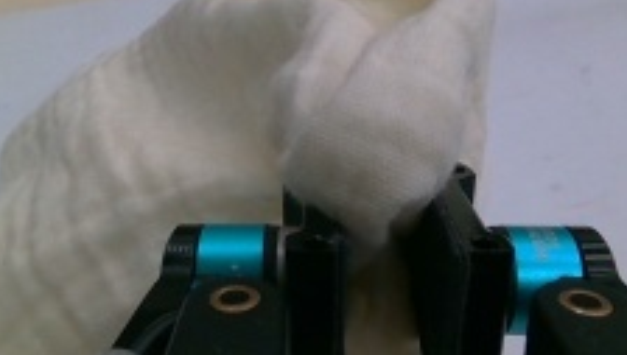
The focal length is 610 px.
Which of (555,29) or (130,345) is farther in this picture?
(555,29)

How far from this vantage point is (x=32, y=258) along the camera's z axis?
153mm

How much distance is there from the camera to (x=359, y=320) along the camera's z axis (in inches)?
4.14

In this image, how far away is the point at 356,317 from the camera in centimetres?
10.5

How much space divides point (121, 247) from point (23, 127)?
6.5 cm

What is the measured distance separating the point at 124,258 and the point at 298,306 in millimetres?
78

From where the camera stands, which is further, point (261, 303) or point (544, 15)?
point (544, 15)

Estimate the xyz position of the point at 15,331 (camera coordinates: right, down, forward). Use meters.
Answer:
(-0.075, 0.039, 0.151)

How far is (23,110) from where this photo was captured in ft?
0.692

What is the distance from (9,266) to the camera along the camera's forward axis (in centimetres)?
15.6

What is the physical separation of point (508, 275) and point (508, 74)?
0.582ft

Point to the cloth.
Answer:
(337, 104)

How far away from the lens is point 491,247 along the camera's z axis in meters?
0.081

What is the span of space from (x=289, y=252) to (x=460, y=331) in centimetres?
2.5

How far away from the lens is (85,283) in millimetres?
147

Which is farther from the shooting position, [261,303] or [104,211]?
[104,211]

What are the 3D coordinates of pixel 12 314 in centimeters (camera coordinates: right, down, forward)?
(-7.6, 3.5, 15.2)

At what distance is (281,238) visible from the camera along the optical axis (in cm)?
8.6
